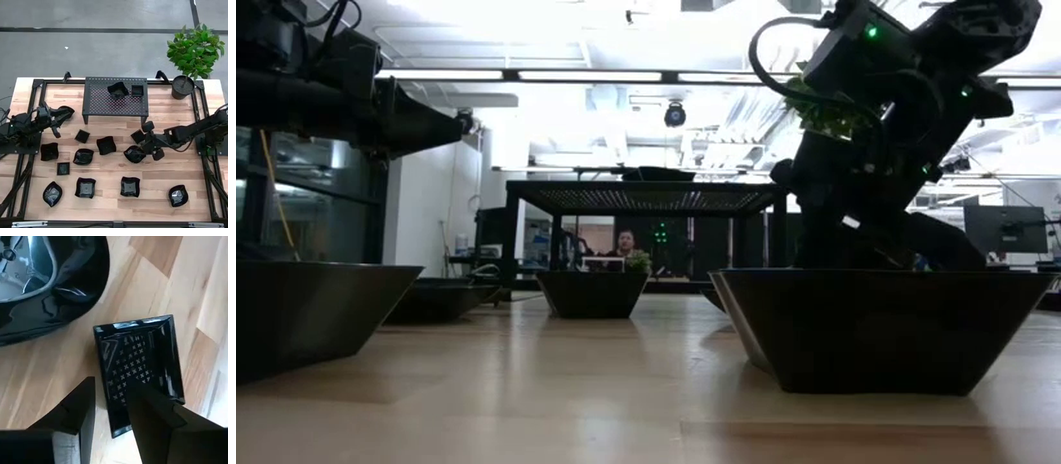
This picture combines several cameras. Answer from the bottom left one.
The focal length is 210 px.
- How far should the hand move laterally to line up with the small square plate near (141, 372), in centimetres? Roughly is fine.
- Relative to the jaws, the side-to-side position of the small square plate near (141, 372) is 2 cm to the right.
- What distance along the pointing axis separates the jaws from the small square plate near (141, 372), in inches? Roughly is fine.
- In the gripper's forward direction, the gap from the tips to the small square plate near (141, 372) measures 1 in.
